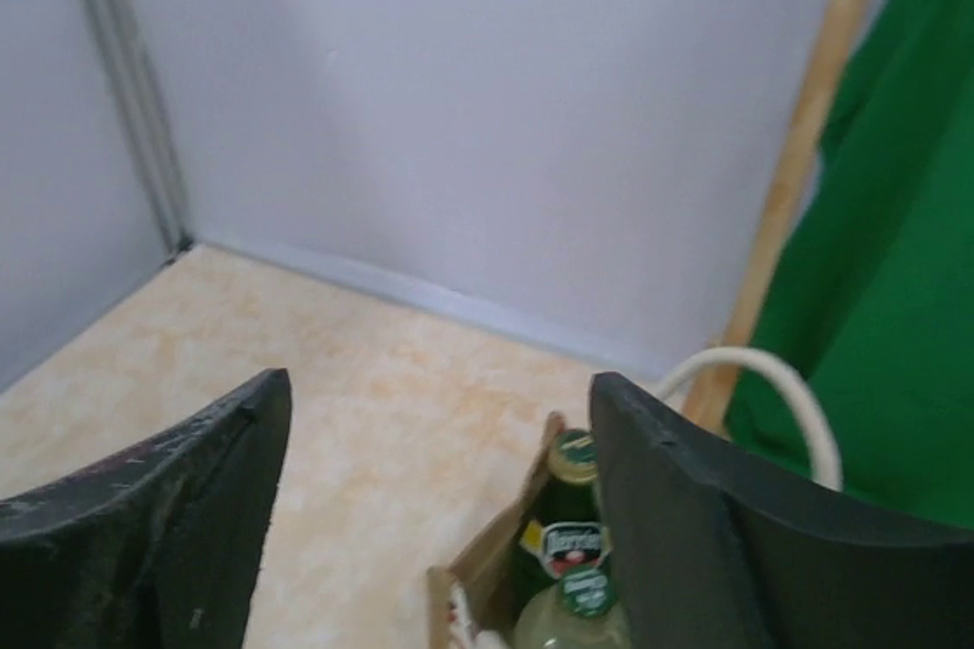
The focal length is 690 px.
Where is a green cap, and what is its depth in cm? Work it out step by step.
Position in the image: (587, 595)
Endpoints: (587, 566), (587, 618)
Size in the image = 618 - 566 = 52 px
Physical size ≈ 2.4 cm
Depth = focal length · physical size / size in the image = 690 · 2.4 / 52 = 31.8 cm
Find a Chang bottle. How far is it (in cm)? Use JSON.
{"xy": [571, 630], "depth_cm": 33.6}
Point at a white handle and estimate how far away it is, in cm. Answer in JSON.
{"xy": [824, 452], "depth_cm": 31.5}
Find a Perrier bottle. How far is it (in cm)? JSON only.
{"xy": [564, 534], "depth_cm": 38.7}
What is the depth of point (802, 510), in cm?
7.3
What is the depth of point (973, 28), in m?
0.328
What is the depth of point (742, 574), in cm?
6.8
